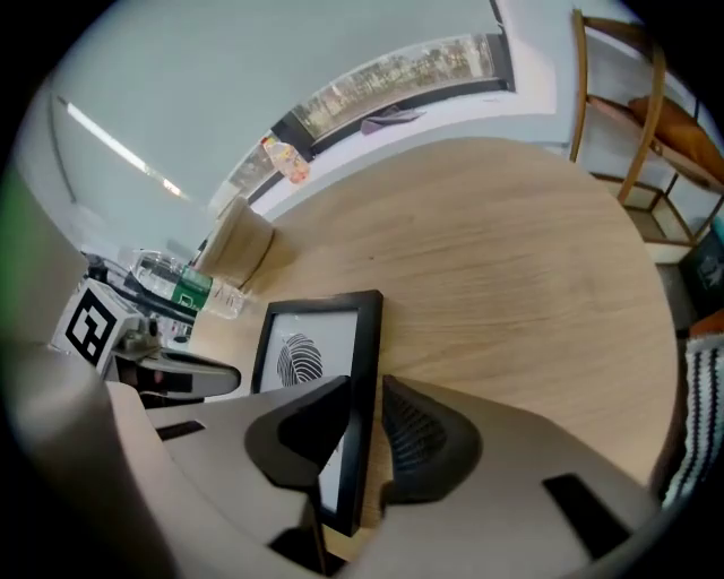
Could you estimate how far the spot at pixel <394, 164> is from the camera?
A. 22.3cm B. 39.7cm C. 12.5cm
A.

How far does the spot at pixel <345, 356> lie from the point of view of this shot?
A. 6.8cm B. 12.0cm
B.

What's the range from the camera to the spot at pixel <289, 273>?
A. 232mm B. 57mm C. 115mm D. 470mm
A.

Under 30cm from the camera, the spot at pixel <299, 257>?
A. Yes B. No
A.

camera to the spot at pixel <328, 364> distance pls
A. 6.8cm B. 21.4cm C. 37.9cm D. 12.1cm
D.

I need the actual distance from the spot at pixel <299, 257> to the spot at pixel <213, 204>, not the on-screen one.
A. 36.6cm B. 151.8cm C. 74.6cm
B.

